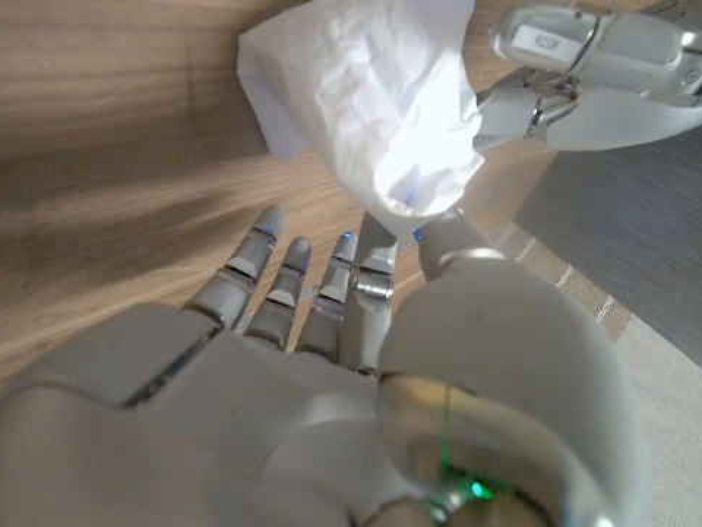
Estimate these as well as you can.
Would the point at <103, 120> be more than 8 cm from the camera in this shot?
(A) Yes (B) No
A
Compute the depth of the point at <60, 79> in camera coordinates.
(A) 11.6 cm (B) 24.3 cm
A
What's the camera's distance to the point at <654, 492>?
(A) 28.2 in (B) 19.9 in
B
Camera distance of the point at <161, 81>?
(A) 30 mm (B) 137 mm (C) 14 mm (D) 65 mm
B
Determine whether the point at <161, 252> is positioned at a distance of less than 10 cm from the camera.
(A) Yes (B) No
B
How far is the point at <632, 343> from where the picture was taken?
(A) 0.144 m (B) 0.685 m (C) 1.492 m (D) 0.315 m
B
